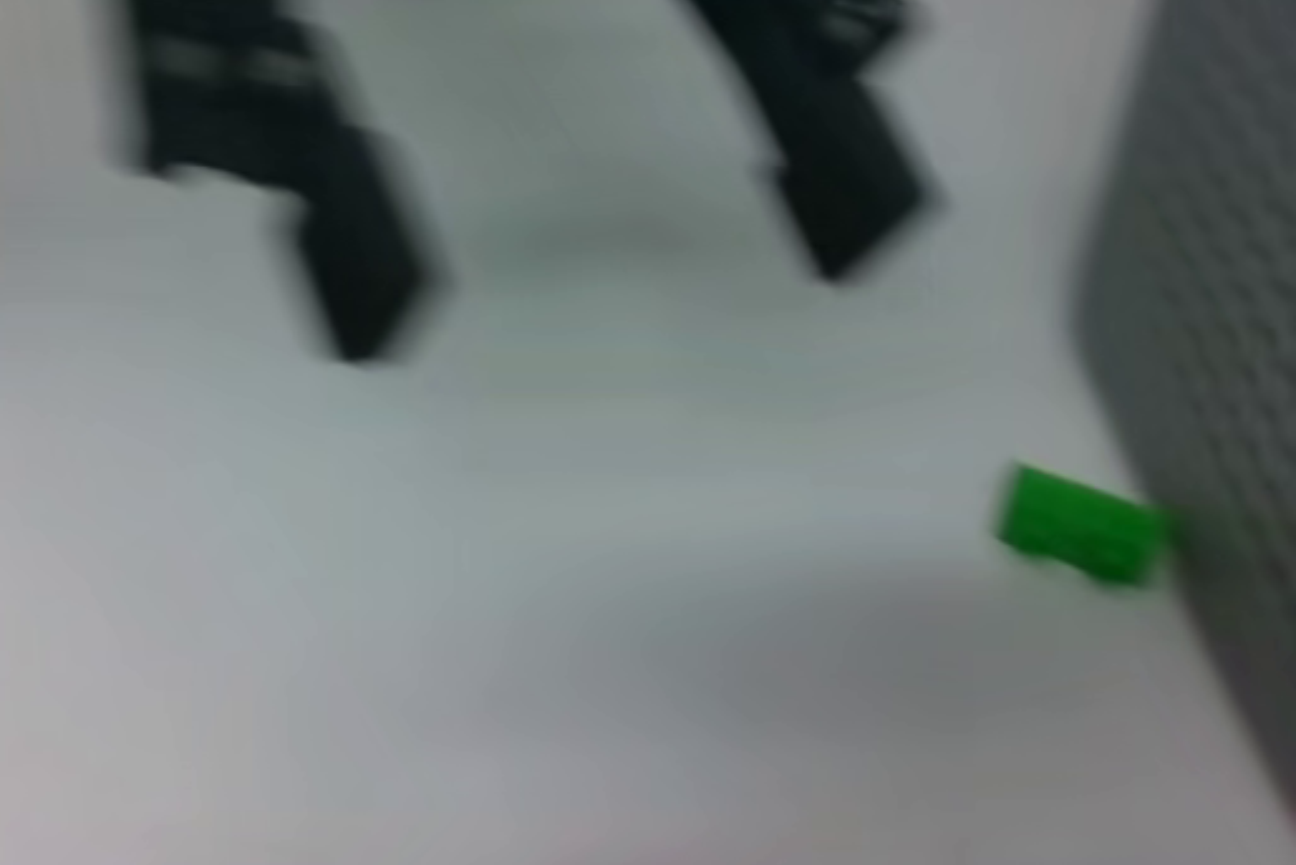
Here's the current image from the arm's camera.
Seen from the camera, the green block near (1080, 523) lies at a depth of 31 cm.
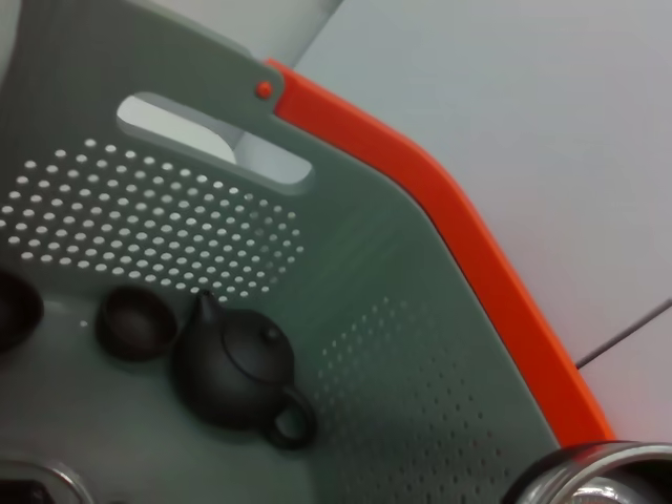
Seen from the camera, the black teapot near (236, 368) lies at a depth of 36 cm.
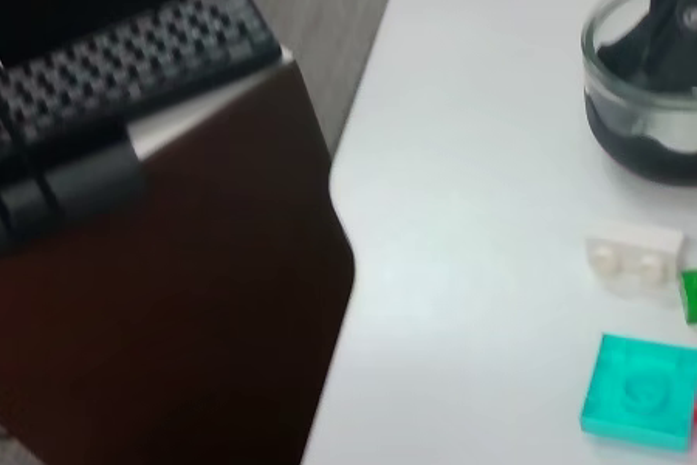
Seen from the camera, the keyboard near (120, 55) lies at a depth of 75 cm.
